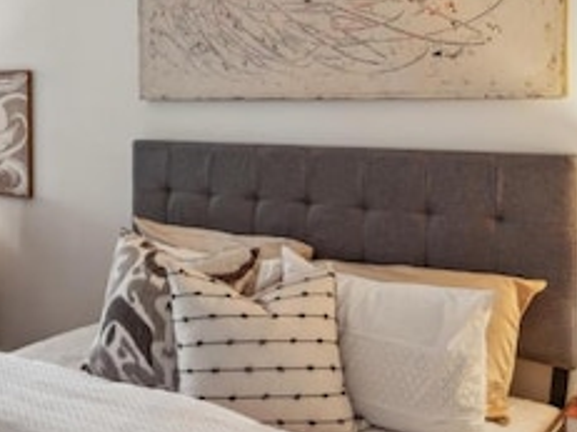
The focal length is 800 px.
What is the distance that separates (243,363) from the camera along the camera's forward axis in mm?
2045

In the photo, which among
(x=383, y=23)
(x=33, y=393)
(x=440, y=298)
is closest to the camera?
(x=33, y=393)

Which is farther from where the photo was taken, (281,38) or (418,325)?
(281,38)

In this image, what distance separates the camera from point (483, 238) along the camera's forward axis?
252 cm

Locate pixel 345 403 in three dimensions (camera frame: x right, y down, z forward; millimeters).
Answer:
(127, 466, 2116)

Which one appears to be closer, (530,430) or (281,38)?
(530,430)

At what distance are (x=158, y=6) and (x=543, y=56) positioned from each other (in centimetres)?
140

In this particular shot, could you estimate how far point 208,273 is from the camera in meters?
2.41

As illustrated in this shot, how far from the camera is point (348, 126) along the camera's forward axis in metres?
2.79

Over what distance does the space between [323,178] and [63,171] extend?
1335mm

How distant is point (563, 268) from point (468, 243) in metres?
0.25

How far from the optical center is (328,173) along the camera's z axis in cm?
274

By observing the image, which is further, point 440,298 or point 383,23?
point 383,23

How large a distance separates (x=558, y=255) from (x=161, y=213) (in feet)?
4.49

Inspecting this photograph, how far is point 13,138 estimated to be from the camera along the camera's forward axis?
11.8ft

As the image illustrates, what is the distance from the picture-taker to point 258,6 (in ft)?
9.42

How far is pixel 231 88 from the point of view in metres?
2.96

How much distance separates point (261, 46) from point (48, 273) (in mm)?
1495

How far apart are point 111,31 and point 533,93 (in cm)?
168

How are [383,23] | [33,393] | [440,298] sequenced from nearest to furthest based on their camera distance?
[33,393]
[440,298]
[383,23]

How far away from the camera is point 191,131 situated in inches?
122

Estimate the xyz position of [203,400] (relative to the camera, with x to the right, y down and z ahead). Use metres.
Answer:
(-0.22, 0.45, 2.00)

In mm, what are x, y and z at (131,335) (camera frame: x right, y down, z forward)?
(-444, 336, 2227)
